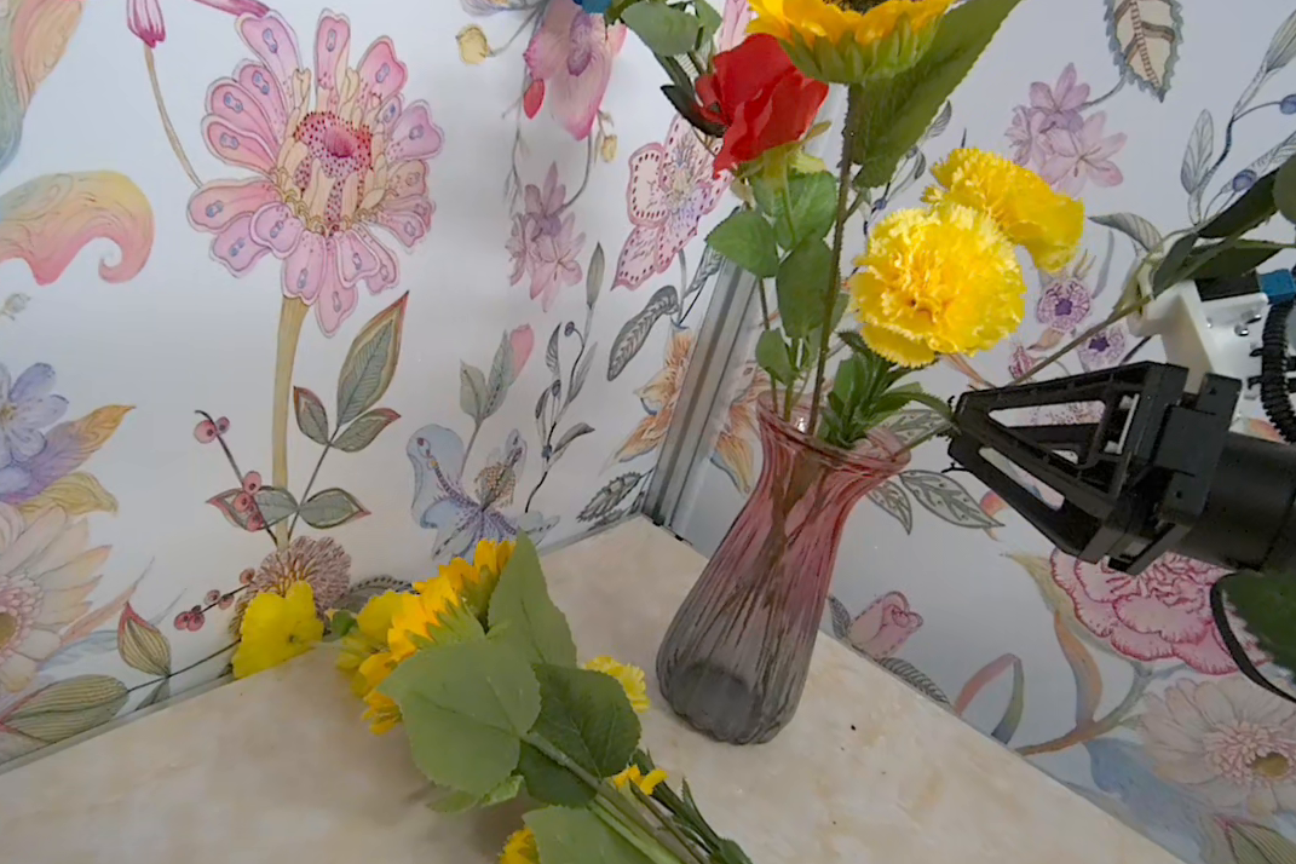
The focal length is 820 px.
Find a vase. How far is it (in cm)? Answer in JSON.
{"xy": [732, 660], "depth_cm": 55.6}
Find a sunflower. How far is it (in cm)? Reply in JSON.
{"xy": [853, 5], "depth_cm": 33.2}
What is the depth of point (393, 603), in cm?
51.4
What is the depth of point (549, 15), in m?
0.49
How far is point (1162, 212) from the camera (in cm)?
60.5
